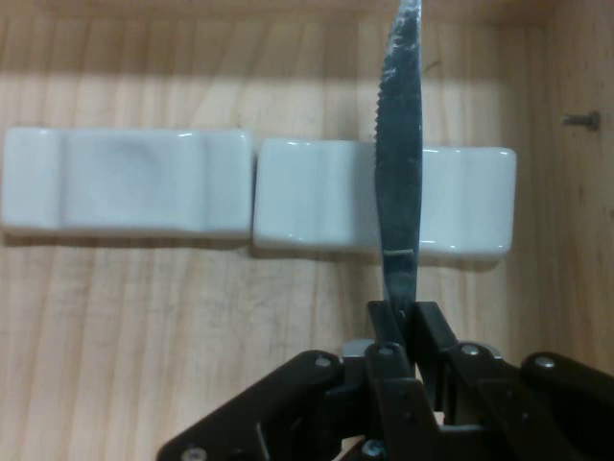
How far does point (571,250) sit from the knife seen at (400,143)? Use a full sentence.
The vector from the knife seen at (400,143) to point (571,250) has a length of 107 millimetres.
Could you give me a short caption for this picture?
A robot gripper works above two glossy white ceramic pieces in a wooden box.
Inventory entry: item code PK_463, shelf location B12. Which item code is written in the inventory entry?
PK_463
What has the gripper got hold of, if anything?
It is holding a metal knife with a serrated edge.
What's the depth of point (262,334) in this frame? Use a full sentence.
Point (262,334) has a depth from the camera of 248 millimetres.
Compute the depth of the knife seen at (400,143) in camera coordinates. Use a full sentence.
From the lens, the knife seen at (400,143) is about 176 millimetres away.
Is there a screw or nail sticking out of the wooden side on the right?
Yes, there is.
